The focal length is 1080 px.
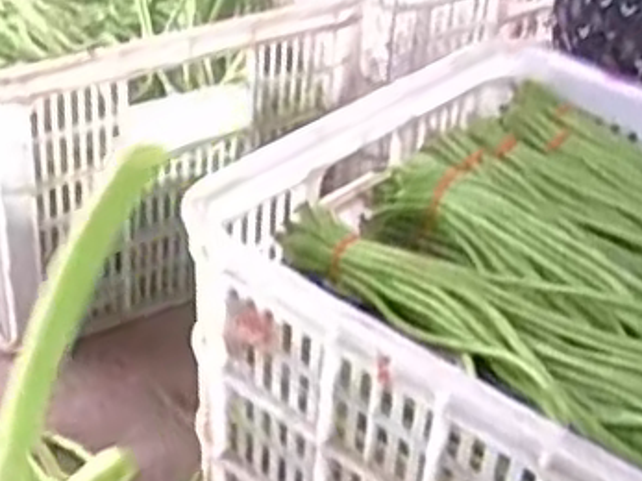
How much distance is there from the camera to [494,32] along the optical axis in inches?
45.31

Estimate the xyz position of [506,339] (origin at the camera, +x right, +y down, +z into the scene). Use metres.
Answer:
(0.117, 0.063, 0.711)

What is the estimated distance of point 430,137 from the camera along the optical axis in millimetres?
923

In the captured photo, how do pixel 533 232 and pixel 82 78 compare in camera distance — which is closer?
pixel 533 232

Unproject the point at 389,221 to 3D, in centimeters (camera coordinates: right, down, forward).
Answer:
(5.3, -1.6, 85.7)

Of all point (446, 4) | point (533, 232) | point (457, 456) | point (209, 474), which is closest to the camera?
point (457, 456)

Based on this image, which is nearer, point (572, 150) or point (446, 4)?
point (572, 150)

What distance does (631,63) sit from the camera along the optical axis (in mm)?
927

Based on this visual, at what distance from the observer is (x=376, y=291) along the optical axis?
2.456 ft

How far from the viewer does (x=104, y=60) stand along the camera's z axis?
90.4 centimetres

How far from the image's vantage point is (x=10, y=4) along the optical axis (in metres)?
1.21

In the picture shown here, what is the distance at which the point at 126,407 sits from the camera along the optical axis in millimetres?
999

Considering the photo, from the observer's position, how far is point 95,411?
3.262 feet

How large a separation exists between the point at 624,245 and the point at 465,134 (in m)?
0.17

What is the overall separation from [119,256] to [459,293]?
432mm

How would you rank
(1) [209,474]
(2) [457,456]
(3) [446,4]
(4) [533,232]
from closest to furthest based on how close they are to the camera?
(2) [457,456], (4) [533,232], (1) [209,474], (3) [446,4]

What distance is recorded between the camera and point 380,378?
2.229ft

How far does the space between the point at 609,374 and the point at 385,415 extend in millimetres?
138

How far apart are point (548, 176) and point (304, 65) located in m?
0.29

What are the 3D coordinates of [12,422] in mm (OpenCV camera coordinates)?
(-68, 40, 234)

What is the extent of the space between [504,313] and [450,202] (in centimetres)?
12.3

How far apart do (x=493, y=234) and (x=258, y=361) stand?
195 mm

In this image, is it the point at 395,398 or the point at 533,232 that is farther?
the point at 533,232
